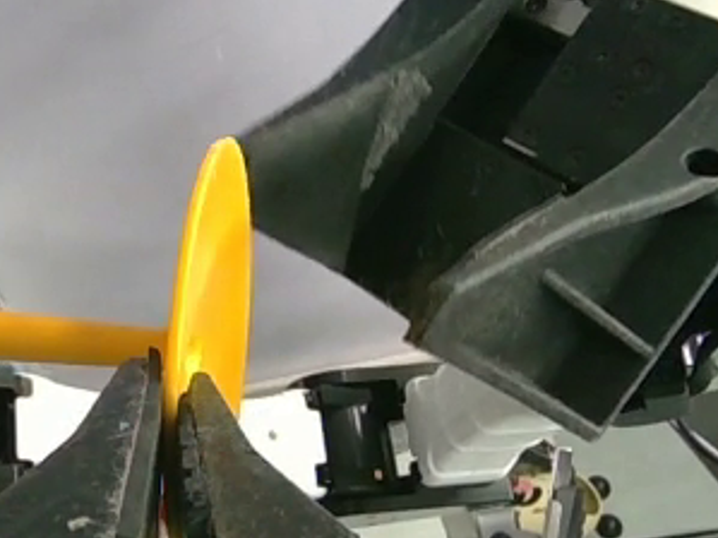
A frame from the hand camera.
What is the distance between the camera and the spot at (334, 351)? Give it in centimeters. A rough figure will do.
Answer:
Roughly 78 cm from the viewpoint.
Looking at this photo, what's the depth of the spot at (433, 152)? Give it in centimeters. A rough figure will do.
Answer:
Approximately 26 cm.
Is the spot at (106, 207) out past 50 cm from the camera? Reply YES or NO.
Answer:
YES
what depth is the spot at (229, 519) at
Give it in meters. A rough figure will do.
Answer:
The depth is 0.08 m.
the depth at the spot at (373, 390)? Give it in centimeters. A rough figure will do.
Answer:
Around 60 cm.
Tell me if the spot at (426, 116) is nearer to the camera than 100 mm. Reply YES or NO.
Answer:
NO
